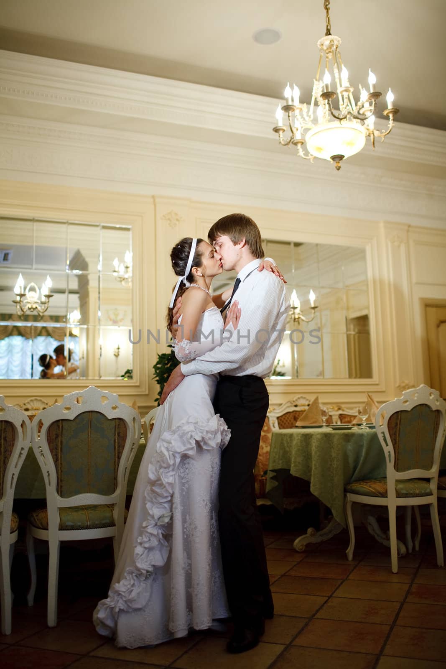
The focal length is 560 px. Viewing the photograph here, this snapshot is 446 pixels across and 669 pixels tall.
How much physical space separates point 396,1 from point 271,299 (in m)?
3.66

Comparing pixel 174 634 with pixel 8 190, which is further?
pixel 8 190

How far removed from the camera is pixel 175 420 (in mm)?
2227

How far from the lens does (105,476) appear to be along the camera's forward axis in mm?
2619

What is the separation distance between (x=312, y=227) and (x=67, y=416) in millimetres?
4691

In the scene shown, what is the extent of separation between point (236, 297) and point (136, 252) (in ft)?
12.2

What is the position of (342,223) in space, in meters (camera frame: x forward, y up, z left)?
(6.73, 1.34, -1.43)

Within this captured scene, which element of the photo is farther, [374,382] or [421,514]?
[374,382]

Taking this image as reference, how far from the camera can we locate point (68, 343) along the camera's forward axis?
5477 mm

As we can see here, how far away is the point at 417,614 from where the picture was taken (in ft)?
7.90

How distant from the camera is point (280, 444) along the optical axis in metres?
3.75

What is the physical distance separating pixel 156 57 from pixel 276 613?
15.7ft

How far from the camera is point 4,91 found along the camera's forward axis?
505 centimetres

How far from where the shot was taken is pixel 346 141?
4.34 m

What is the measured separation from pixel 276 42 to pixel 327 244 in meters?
2.38

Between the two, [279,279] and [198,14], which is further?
[198,14]

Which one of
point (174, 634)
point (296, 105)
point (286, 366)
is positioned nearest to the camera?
point (174, 634)

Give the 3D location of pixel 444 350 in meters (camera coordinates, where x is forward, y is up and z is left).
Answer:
(6.96, -0.20, -2.74)

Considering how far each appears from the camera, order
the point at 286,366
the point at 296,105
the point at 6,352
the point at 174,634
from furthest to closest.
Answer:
the point at 286,366 → the point at 6,352 → the point at 296,105 → the point at 174,634

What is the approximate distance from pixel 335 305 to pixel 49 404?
11.3 ft

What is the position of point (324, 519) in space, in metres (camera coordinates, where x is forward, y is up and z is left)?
(4.37, -1.44, -0.79)

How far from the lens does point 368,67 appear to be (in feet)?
17.8

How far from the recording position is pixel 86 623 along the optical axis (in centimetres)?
242
